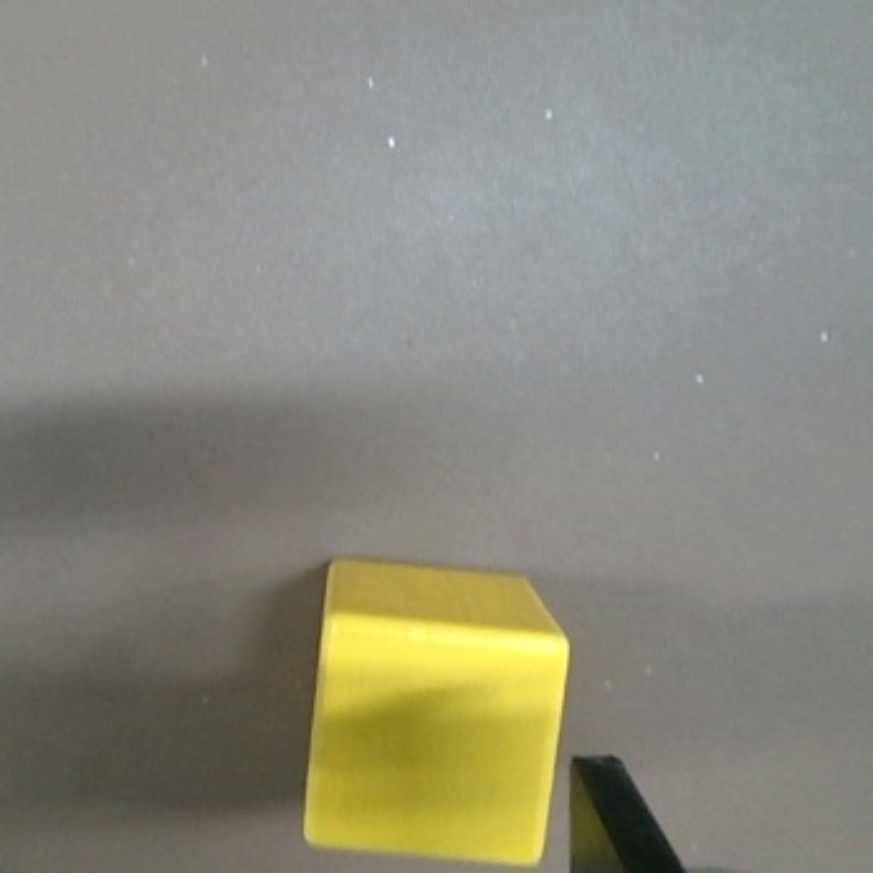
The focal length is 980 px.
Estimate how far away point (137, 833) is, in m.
0.245
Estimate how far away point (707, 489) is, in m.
0.235
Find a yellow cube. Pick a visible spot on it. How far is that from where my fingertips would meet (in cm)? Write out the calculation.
Where the fingertips would meet: pixel (283, 785), depth: about 16.4 cm
Yellow cube: pixel (439, 702), depth: about 19.2 cm
Ahead = object depth - fingertip depth = 19.2 - 16.4 = 2.8 cm
Right of the fingertips: about 2.9 cm
Down from the fingertips: about -0.6 cm
Distance = sqrt(ahead^2 + right^2 + down^2) = sqrt(2.8^2 + 2.9^2 + (-0.6)^2) = 4.1 cm
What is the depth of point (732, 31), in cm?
22.2
